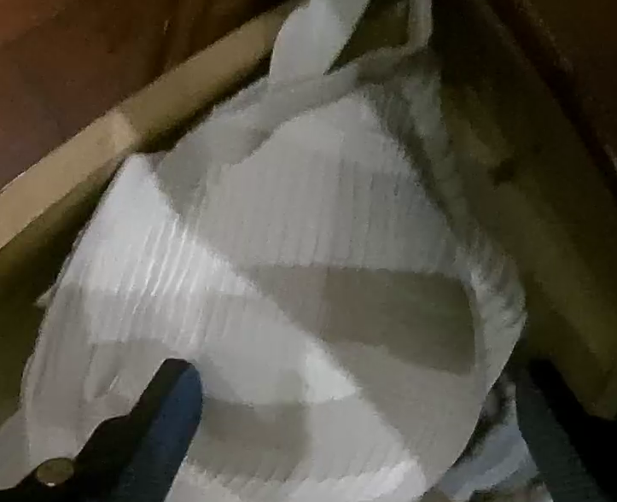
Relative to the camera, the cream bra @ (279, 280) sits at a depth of 0.125 m.
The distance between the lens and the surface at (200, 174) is 0.126 m.
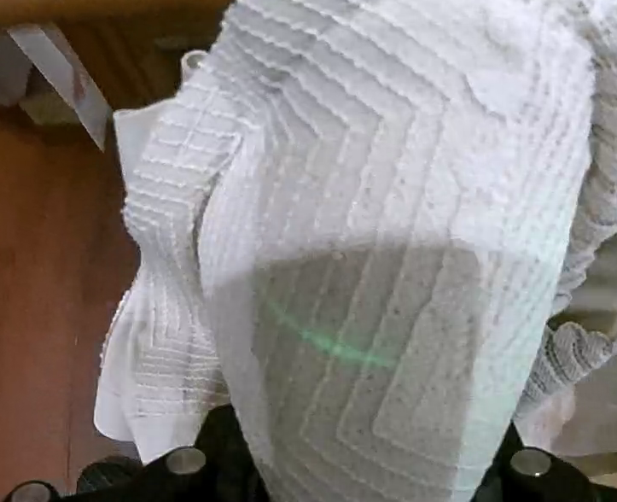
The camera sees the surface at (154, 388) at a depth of 0.105 m.
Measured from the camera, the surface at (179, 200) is 0.080 m away.
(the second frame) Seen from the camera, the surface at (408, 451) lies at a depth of 0.066 m.
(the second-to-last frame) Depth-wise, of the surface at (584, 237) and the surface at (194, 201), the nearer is the surface at (194, 201).
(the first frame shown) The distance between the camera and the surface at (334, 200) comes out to 0.132 m.
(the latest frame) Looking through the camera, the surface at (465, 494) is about 0.069 m away.
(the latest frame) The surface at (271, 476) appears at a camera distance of 0.079 m.
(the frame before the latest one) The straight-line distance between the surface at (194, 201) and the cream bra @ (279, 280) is 0.028 m.
